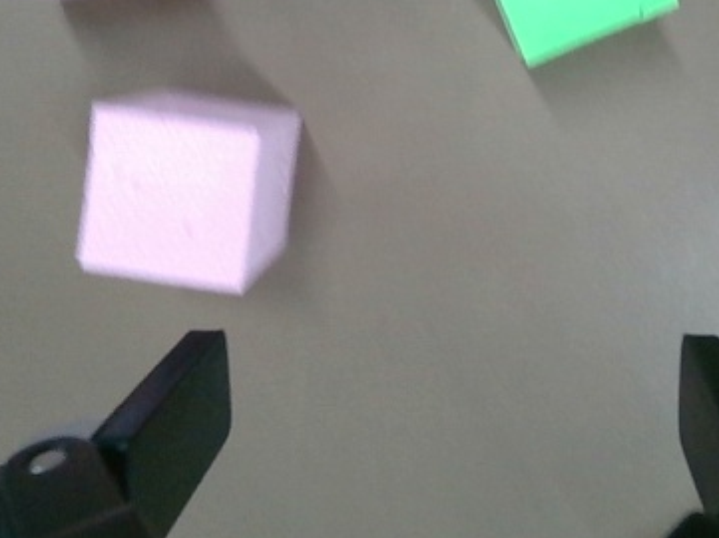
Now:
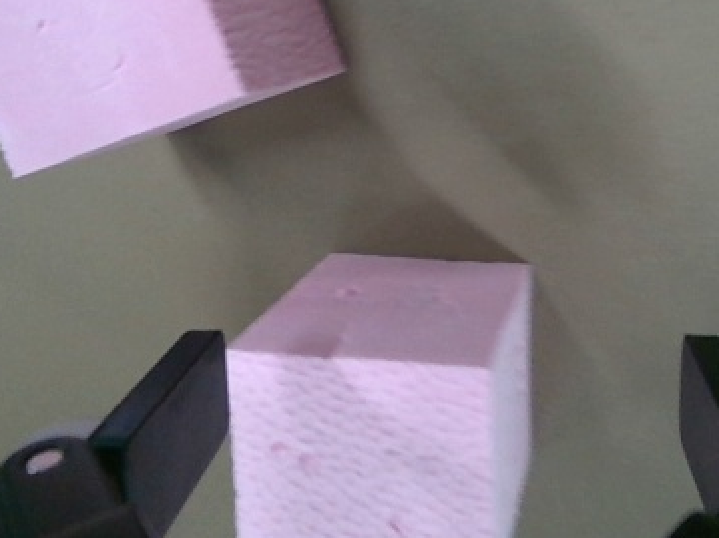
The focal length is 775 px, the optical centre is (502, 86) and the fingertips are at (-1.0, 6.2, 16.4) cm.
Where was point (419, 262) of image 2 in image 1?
[225, 97]
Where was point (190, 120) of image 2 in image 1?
out of view
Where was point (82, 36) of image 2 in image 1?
out of view
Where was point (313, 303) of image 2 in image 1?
[152, 97]
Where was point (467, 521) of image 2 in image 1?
[229, 228]
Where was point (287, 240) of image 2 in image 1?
[136, 79]
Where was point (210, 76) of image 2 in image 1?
out of view
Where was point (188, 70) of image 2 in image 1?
out of view
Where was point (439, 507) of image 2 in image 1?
[213, 219]
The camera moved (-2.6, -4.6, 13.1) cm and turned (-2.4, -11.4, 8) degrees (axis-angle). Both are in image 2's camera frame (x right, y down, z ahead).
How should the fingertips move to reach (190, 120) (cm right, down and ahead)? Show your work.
In image 1: out of view, so can't triangulate
Depth ~ 18.1 cm
Right of the camera = (x - centre x) * depth / focal length = (190 - 502) * 18.1 / 775 = -7.3 cm
Down from the camera = (y - centre y) * depth / focal length = (120 - 86) * 18.1 / 775 = 0.8 cm
Offset = (right, down, depth) - fingertips = (-7.3, 0.8, 18.1) - (-1.0, 6.2, 16.4) = (-6.3, -5.4, 1.7) cm
Between the fingers? no
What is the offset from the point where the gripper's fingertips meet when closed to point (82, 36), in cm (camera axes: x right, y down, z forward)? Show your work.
In image 1: out of view, so can't triangulate
Depth ~ 16.9 cm
Right of the camera = (x - centre x) * depth / focal length = (82 - 502) * 16.9 / 775 = -9.2 cm
Down from the camera = (y - centre y) * depth / focal length = (36 - 86) * 16.9 / 775 = -1.1 cm
Offset = (right, down, depth) - fingertips = (-9.2, -1.1, 16.9) - (-1.0, 6.2, 16.4) = (-8.2, -7.3, 0.5) cm
Between the fingers? no
